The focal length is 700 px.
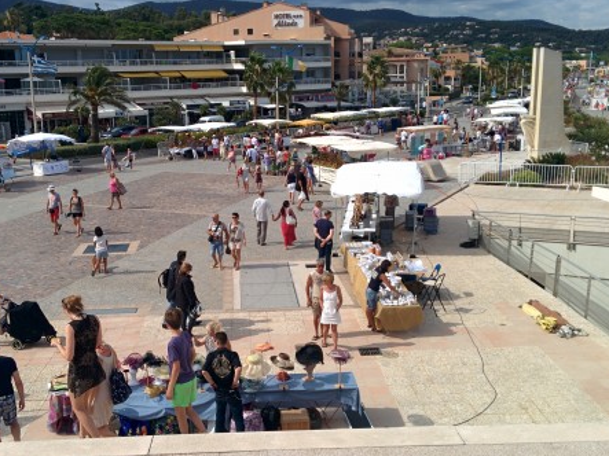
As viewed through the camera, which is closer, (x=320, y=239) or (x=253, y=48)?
(x=320, y=239)

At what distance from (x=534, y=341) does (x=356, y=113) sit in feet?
139

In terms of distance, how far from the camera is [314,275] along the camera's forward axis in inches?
407

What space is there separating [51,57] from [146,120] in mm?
8973

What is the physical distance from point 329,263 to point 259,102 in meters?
55.9

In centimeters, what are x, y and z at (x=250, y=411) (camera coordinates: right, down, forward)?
(-56, 190, 723)

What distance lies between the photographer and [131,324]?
36.2 feet

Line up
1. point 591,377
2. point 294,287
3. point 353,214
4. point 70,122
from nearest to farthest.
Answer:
1. point 591,377
2. point 294,287
3. point 353,214
4. point 70,122

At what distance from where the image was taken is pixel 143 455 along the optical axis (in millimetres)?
5601

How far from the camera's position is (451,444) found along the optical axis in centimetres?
586

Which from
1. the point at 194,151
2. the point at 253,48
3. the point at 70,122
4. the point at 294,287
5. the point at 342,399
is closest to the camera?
the point at 342,399

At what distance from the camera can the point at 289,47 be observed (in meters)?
76.1

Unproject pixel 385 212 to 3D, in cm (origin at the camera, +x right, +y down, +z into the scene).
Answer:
(210, -41, 1839)

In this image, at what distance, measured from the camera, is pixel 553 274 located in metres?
13.6

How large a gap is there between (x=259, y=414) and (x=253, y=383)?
34 cm

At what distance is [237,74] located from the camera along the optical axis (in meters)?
70.5

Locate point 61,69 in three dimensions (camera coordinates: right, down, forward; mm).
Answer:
(-19164, -12517, 54297)

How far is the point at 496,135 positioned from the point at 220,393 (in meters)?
35.5

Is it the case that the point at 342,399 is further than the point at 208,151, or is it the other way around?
the point at 208,151

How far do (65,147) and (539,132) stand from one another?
76.7 feet

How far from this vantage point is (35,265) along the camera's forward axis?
15.2 meters

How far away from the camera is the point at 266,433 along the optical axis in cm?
606
